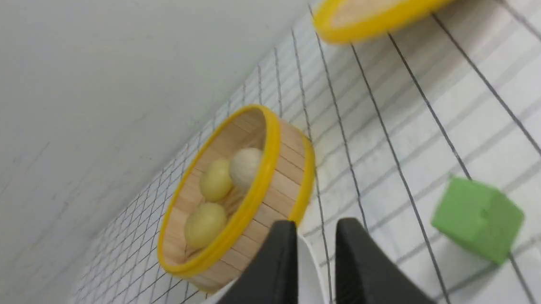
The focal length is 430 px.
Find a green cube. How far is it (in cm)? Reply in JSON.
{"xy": [478, 217], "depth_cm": 25.5}
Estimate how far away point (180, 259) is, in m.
0.515
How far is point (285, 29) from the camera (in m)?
0.793
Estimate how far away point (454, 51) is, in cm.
40.3
